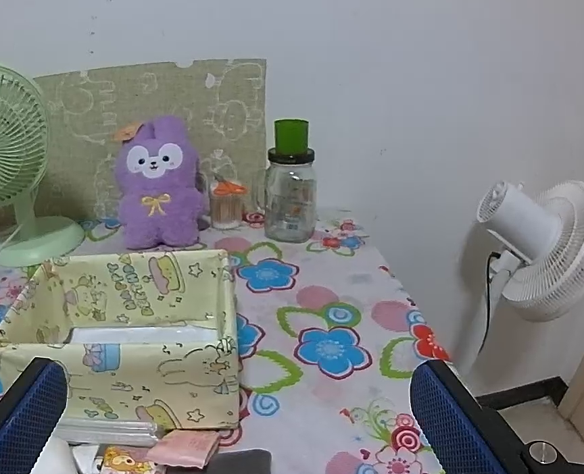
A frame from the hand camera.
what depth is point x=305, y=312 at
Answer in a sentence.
Point x=305, y=312 appears at a camera distance of 48.4 centimetres.
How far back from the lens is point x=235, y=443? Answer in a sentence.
Seen from the camera, point x=235, y=443 lies at a depth of 30.8 centimetres.
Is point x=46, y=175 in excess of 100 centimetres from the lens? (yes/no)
No.
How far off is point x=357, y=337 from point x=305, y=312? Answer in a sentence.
Going straight from point x=305, y=312 to point x=357, y=337 covers 7.3 centimetres.
